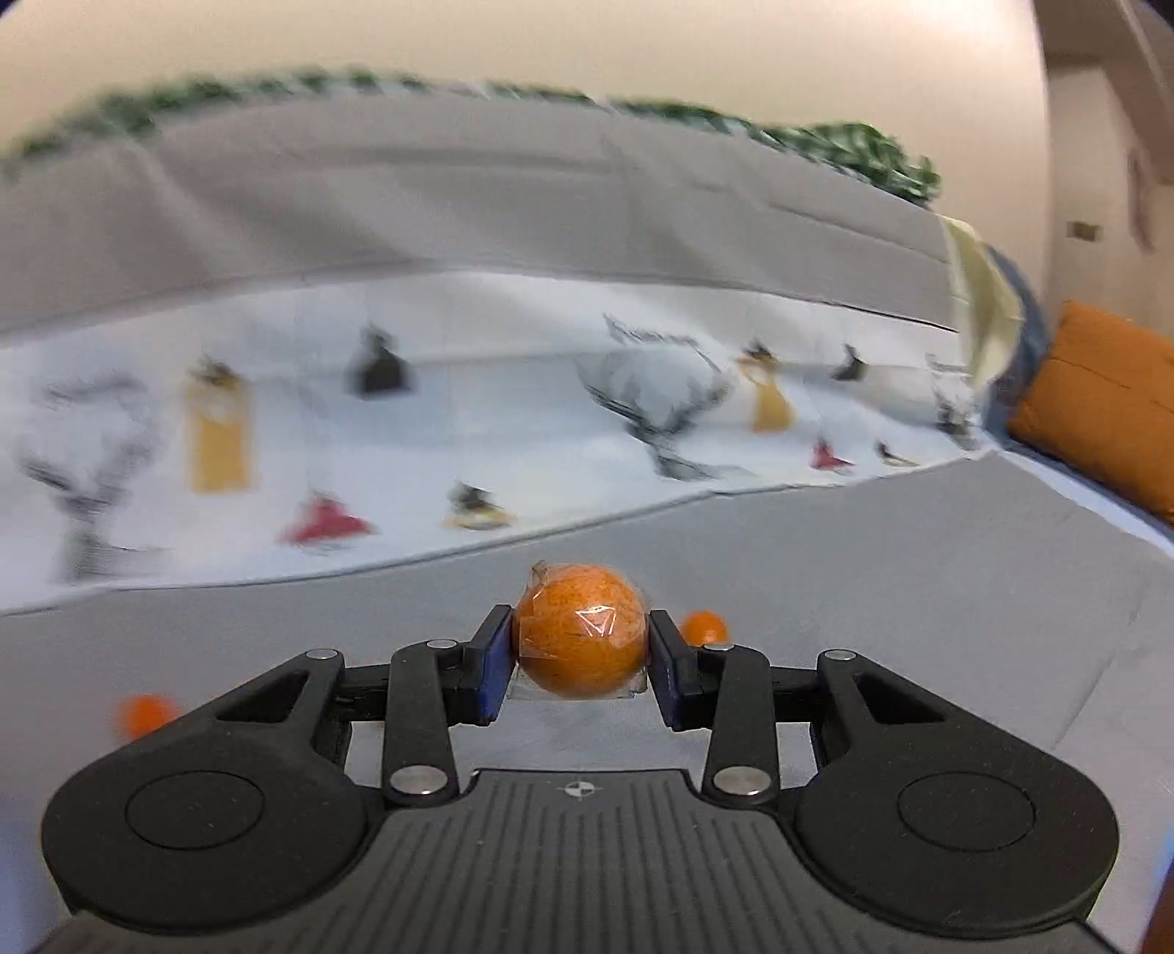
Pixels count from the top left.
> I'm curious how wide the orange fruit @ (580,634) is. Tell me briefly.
1.2 in
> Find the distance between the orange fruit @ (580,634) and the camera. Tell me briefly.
Close to 4.7 in.
